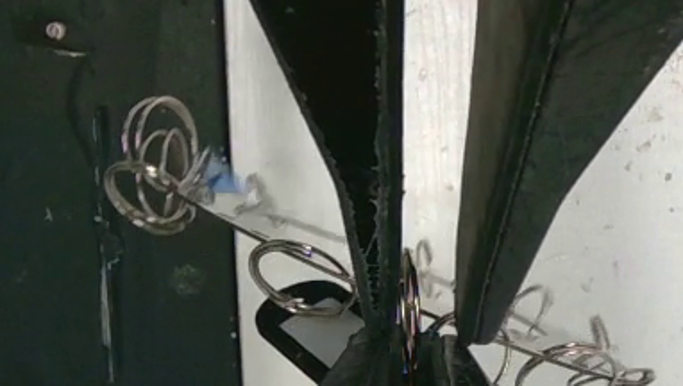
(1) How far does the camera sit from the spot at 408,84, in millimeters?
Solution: 388 millimeters.
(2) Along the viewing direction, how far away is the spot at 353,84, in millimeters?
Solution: 92 millimeters.
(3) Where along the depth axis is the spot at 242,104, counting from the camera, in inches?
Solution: 15.3 inches.
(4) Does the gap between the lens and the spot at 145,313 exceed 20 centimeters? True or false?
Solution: True.
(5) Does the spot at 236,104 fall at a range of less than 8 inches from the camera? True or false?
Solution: False.
